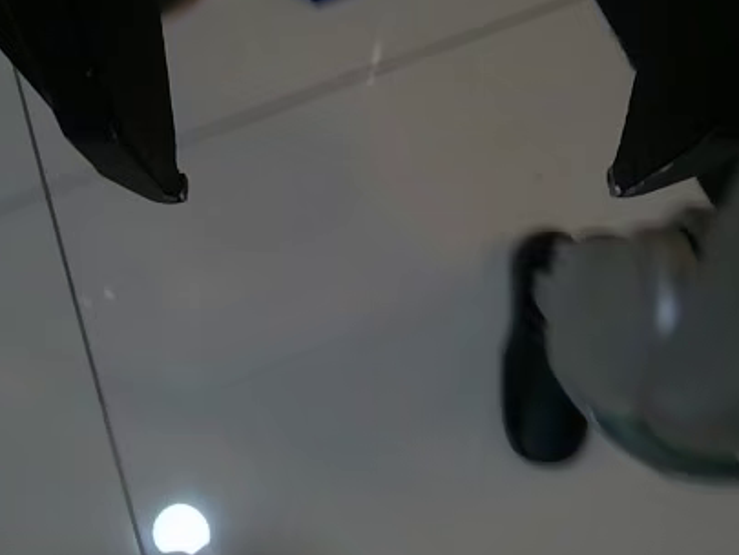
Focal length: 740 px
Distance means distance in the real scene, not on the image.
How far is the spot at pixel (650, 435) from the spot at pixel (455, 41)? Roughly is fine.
Approx. 460 millimetres.
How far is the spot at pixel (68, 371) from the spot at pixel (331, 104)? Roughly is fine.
Approx. 320 millimetres.
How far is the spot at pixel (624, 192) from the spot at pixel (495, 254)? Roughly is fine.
Approx. 533 millimetres.
